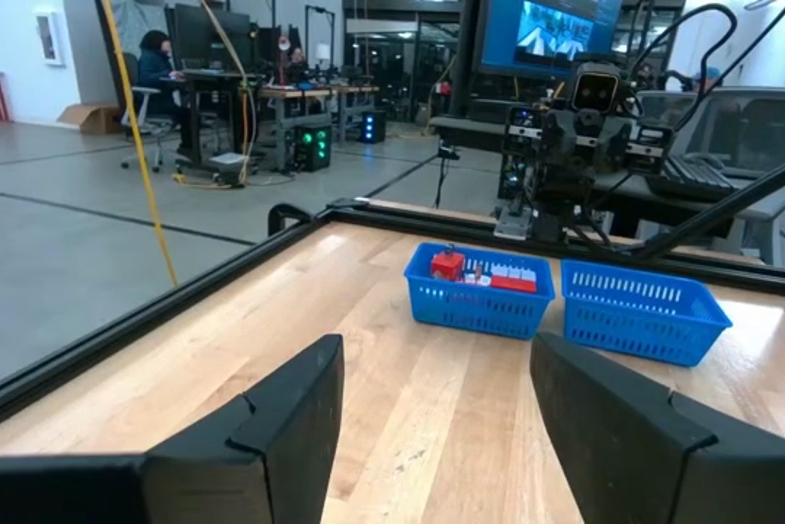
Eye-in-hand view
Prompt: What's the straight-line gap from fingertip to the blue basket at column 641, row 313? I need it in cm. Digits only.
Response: 38.9

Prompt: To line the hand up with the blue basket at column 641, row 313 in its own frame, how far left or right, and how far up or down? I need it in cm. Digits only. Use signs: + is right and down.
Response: [21.8, 13.1]

